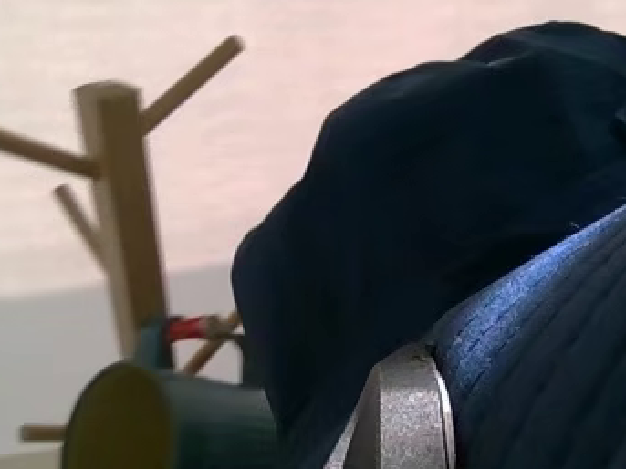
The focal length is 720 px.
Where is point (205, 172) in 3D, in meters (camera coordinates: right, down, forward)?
(-0.084, -0.048, 0.589)

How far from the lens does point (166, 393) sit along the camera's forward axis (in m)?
0.324

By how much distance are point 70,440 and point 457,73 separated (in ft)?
0.916

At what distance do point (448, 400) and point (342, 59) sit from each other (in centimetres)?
54.3

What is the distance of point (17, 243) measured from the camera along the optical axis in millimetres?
567

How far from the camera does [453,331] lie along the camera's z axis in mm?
101

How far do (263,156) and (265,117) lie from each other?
0.030m

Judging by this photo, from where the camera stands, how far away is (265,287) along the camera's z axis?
0.591 feet

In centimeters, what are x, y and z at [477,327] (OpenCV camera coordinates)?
(2.2, 1.3, 9.6)

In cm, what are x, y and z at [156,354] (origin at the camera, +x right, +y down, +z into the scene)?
(-7.7, 6.0, 35.7)

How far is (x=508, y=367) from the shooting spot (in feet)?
0.261

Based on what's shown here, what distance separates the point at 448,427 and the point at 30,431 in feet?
1.076

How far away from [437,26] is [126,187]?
0.364 metres

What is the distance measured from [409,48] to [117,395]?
391mm

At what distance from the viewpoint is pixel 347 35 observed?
1.950 ft

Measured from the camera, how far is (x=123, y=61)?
0.550m

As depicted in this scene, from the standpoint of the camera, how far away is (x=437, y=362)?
96 millimetres

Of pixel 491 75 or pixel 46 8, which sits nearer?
pixel 491 75

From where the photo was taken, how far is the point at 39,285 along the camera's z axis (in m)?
0.584
